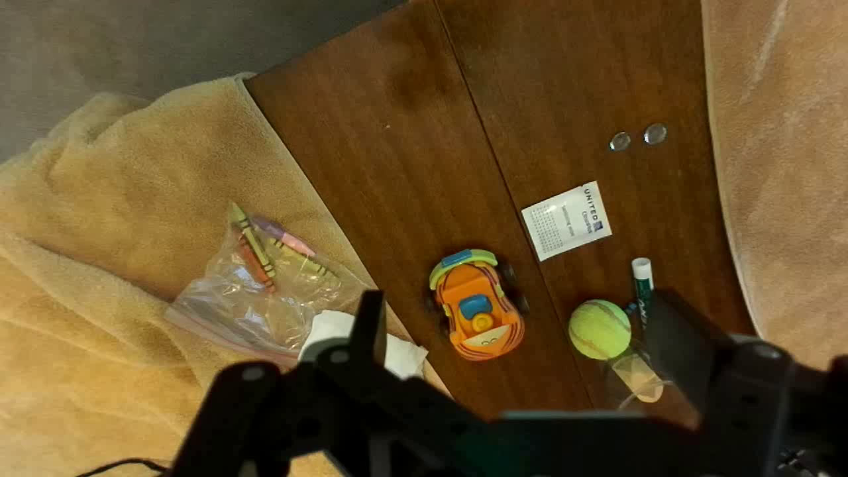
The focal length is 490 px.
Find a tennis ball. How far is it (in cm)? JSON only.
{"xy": [599, 325], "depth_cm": 50.3}
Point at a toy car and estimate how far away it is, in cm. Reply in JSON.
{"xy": [484, 317], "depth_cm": 49.0}
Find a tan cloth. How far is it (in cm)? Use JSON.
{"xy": [119, 187], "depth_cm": 47.7}
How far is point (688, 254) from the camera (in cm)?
52.2
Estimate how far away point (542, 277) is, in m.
0.531
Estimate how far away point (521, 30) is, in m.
0.434
